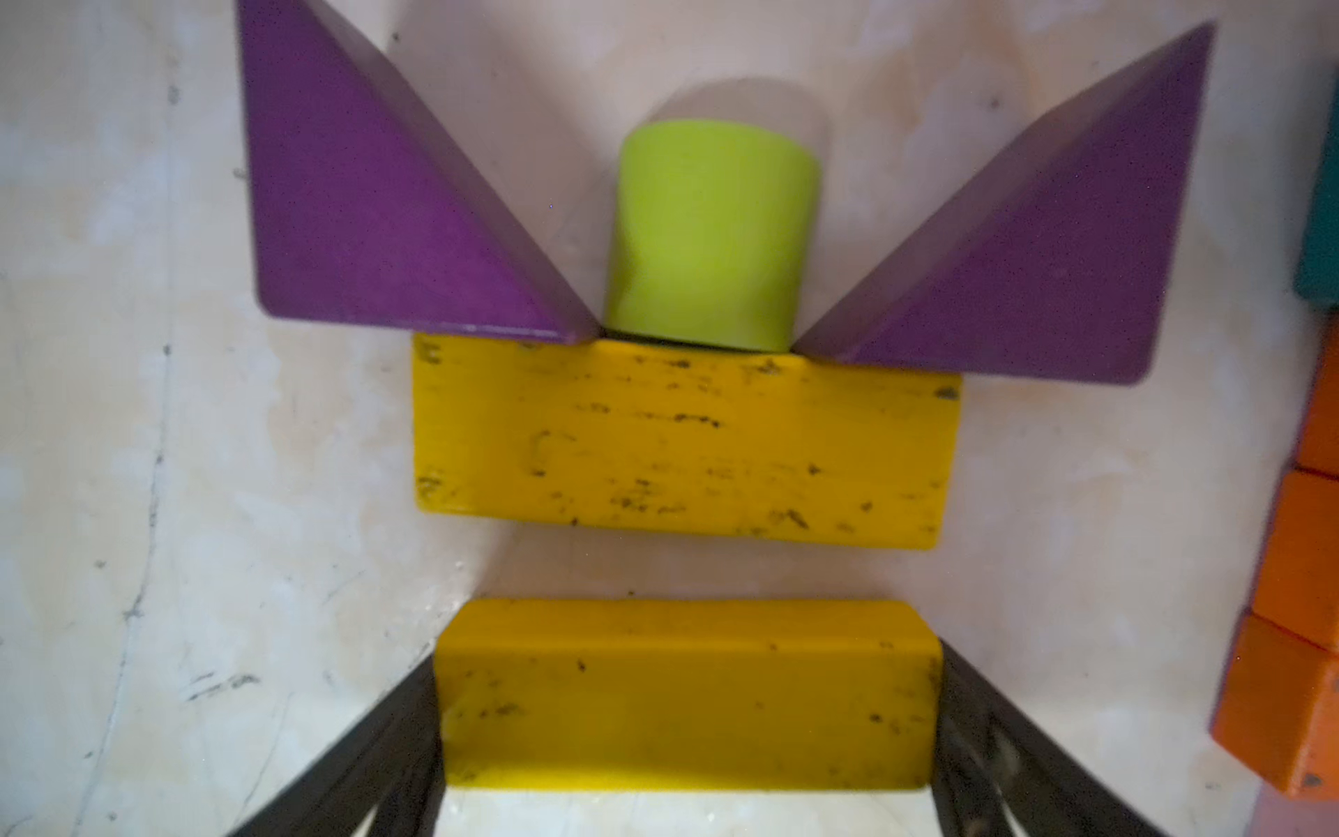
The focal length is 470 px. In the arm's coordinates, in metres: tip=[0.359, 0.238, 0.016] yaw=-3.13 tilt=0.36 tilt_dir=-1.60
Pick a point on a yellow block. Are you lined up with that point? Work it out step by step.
Yellow block: pixel (683, 695)
Going straight down, the gripper lands at: (672, 682)
Offset right in the picture ≈ 0.002 m
Offset up in the picture ≈ 0.006 m, ignoring height (the point only appears below the landing spot because of the viewpoint)
Picture right, in the arm's axes = (cos(yaw), sin(yaw)) = (cos(-3.13), sin(-3.13)) = (-1.000, -0.012)
Picture up, in the arm's axes = (-sin(yaw), cos(yaw)) = (0.012, -1.000)
Move = offset right * picture right + offset up * picture up = 0.002 * (-1.000, -0.012) + 0.006 * (0.012, -1.000) = (-0.002, -0.006) m
Target = tip + move = (0.359, 0.238) + (-0.002, -0.006) = (0.357, 0.232) m
Distance to move = sqrt((-0.002)^2 + (-0.006)^2) = 0.006 m
Lined up (within 0.02 m)? 0.006 < 0.02, so yes
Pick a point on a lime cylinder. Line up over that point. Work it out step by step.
Lime cylinder: pixel (710, 231)
Going straight down, the gripper lands at: (672, 682)
Offset right in the picture ≈ 0.005 m
Offset up in the picture ≈ 0.078 m
Picture right, in the arm's axes = (cos(yaw), sin(yaw)) = (cos(-3.13), sin(-3.13)) = (-1.000, -0.012)
Picture up, in the arm's axes = (-sin(yaw), cos(yaw)) = (0.012, -1.000)
Move = offset right * picture right + offset up * picture up = 0.005 * (-1.000, -0.012) + 0.078 * (0.012, -1.000) = (-0.004, -0.078) m
Target = tip + move = (0.359, 0.238) + (-0.004, -0.078) = (0.355, 0.160) m
Distance to move = sqrt((-0.004)^2 + (-0.078)^2) = 0.078 m
Lined up before the move (within 0.02 m)? 0.078 >= 0.02, so no
